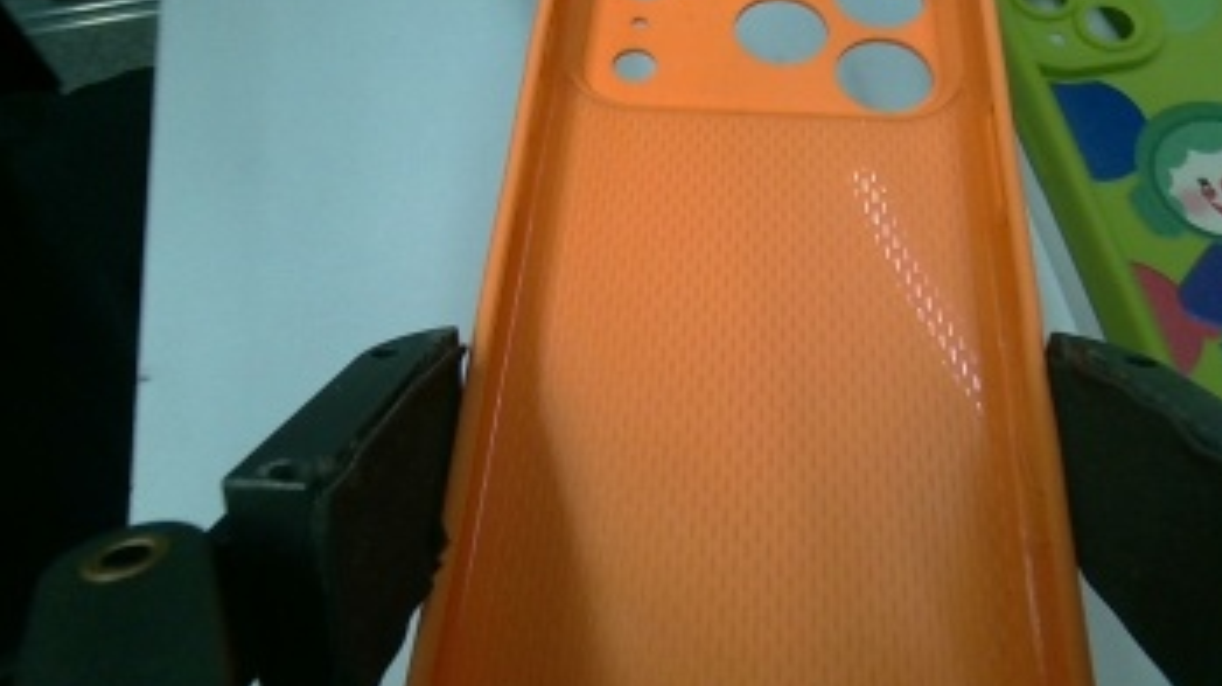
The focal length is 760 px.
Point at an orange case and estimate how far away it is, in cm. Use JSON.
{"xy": [758, 519], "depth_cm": 8.3}
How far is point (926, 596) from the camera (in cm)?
8.0
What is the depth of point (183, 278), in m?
0.18
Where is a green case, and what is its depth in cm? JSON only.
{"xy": [1220, 183], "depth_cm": 17.5}
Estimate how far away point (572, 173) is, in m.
0.10
